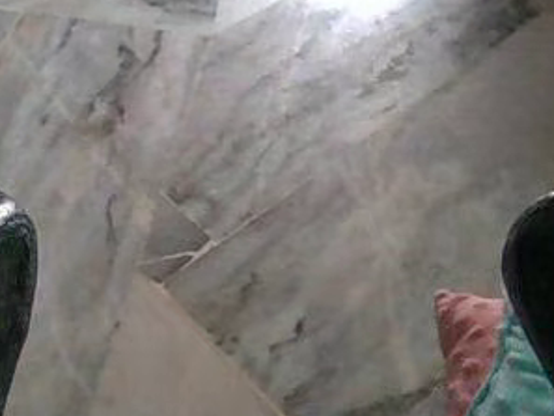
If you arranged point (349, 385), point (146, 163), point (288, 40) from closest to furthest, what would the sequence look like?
1. point (349, 385)
2. point (146, 163)
3. point (288, 40)

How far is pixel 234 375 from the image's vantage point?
887mm

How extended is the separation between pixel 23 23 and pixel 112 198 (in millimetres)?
406

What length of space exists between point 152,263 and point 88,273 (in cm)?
8.0

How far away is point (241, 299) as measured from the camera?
37.31 inches

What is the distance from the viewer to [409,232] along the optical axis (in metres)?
1.035

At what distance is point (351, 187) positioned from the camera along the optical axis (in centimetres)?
107.3

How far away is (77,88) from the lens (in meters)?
1.142

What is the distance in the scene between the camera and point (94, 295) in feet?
3.051

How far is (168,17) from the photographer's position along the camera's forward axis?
4.152 feet

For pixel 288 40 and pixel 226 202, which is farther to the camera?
pixel 288 40

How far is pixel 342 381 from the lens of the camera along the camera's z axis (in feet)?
2.941

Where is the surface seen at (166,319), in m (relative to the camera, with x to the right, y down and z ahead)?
(-0.134, 0.135, 0.919)

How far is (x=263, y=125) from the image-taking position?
1131mm

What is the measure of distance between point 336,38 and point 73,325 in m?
0.655

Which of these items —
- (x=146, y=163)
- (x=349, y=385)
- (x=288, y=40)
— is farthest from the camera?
(x=288, y=40)

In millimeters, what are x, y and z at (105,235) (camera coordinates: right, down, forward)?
(-224, 37, 983)

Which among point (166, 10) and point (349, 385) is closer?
point (349, 385)

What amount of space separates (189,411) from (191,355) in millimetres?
68

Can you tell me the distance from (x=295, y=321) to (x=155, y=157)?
12.44 inches

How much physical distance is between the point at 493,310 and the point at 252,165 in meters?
0.578

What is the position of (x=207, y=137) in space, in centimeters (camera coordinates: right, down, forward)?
(-10.2, -10.3, 110.8)

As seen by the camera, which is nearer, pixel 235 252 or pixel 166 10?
pixel 235 252
